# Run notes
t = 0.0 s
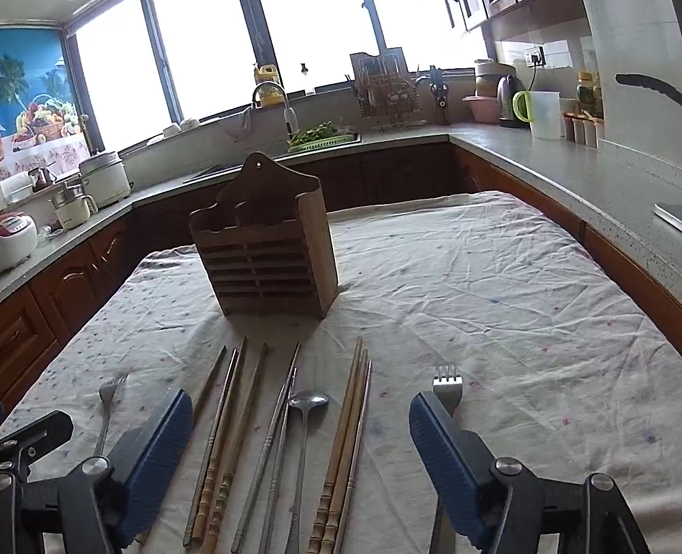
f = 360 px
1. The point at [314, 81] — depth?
1851 mm.
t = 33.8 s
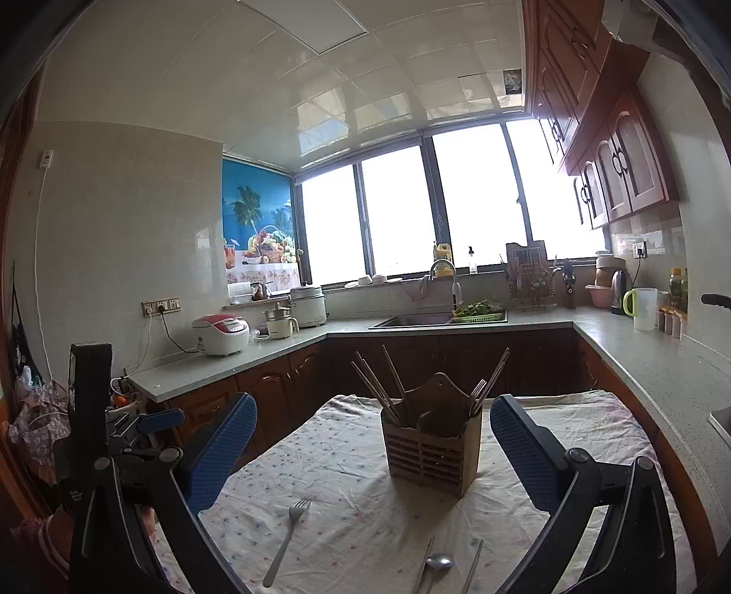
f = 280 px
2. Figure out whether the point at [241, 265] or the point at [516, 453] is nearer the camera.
The point at [516, 453].
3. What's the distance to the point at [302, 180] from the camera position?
2541 mm.
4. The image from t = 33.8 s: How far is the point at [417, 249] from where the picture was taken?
2205 mm.
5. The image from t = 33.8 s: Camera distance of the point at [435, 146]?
1990 mm.
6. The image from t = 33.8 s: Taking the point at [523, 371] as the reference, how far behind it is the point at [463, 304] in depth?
567 mm.
